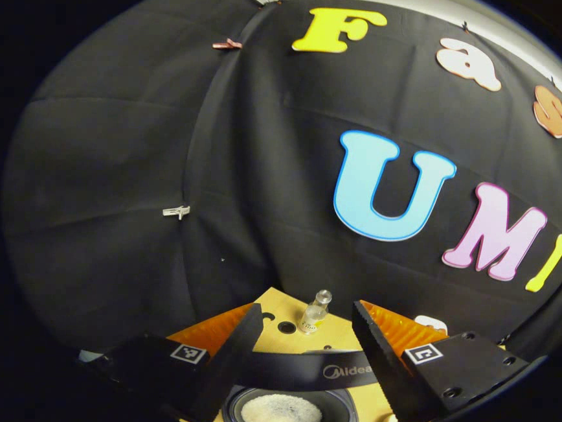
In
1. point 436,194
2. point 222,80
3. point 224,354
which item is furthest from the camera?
point 222,80

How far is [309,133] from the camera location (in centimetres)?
56.8

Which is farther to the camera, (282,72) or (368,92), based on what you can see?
(282,72)

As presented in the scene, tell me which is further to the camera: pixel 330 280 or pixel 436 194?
pixel 330 280

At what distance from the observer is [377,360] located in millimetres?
72

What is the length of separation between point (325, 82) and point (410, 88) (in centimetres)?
25.5

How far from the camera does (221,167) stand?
692 millimetres

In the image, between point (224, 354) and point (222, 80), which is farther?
point (222, 80)

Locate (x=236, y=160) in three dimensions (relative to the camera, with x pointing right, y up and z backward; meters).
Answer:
(-0.155, 0.192, -0.672)

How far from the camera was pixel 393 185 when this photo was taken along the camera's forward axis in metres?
0.49

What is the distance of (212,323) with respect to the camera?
0.11 metres

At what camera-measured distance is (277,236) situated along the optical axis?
0.66 metres

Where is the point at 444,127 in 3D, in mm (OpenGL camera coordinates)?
(429, 260, -382)

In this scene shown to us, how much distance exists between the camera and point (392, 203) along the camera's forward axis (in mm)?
501

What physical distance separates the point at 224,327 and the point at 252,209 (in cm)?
58.5

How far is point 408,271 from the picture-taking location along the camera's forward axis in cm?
50.7

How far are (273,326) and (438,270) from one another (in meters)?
0.54

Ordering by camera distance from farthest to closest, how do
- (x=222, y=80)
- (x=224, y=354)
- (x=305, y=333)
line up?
(x=222, y=80)
(x=305, y=333)
(x=224, y=354)

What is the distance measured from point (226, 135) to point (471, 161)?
0.77 m

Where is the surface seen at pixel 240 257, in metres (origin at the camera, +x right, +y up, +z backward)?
(-0.155, -0.198, -0.753)

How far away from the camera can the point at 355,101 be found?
1.578ft

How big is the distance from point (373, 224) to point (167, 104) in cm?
75.0

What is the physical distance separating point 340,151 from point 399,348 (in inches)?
21.84
